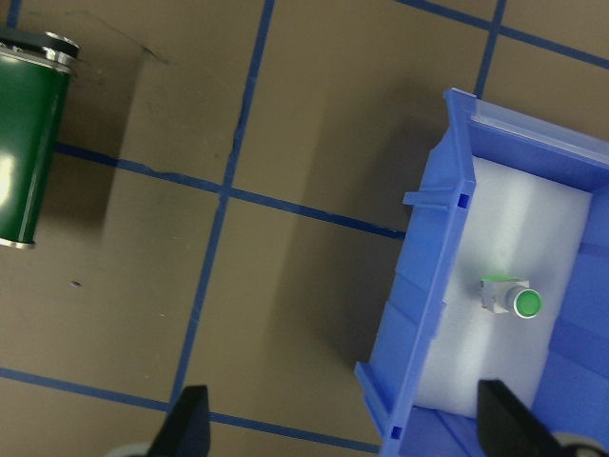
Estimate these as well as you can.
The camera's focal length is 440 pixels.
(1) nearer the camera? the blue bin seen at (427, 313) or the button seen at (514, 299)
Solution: blue bin
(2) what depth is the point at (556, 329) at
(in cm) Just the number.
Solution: 48.5
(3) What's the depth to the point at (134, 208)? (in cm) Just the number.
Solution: 45.3
